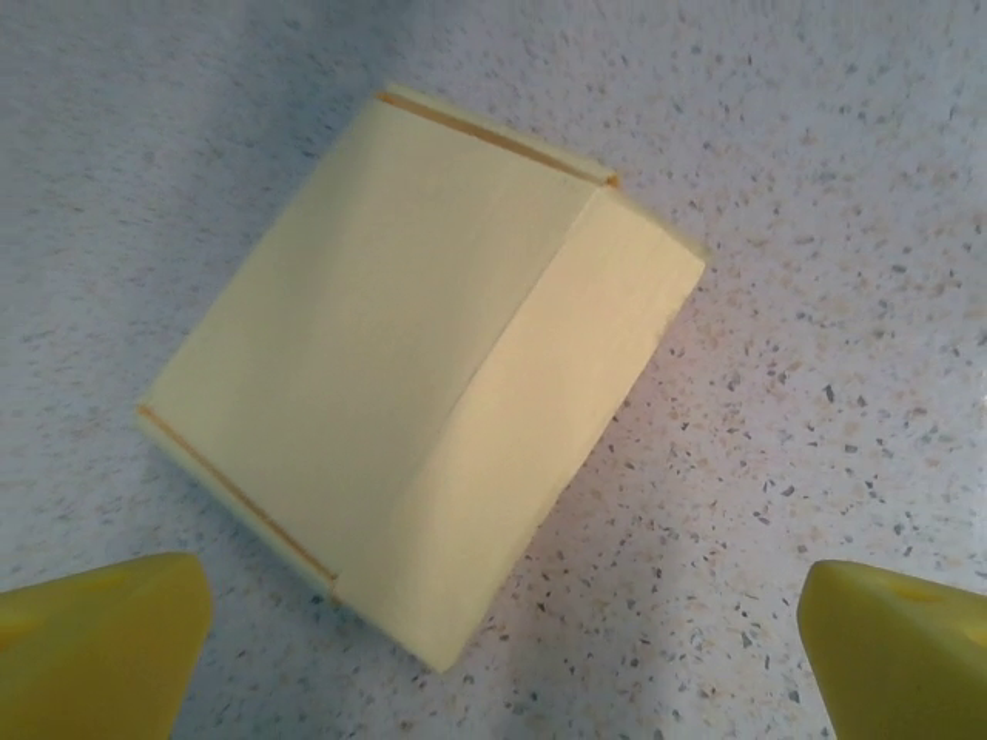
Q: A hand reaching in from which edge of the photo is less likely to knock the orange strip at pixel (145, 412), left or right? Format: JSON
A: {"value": "right"}
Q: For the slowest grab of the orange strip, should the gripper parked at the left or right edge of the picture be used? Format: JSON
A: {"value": "right"}
